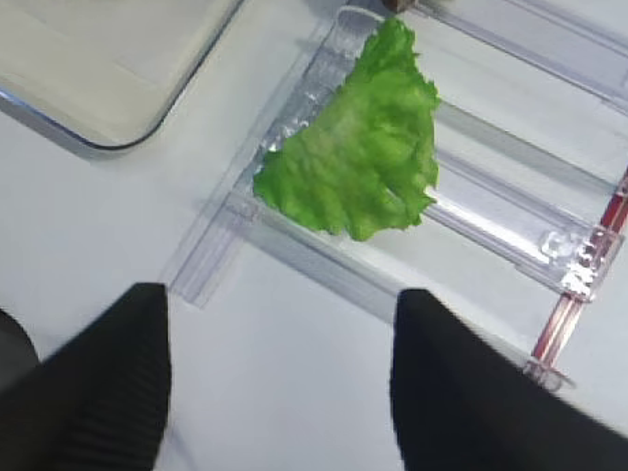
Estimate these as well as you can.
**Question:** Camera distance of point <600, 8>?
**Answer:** About 0.364 m from the camera.

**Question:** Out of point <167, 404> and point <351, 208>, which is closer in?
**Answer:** Point <167, 404>, I think.

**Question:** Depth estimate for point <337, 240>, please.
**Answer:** Somewhere near 0.349 m.

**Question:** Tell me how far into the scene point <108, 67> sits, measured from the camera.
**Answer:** That's 0.366 m.

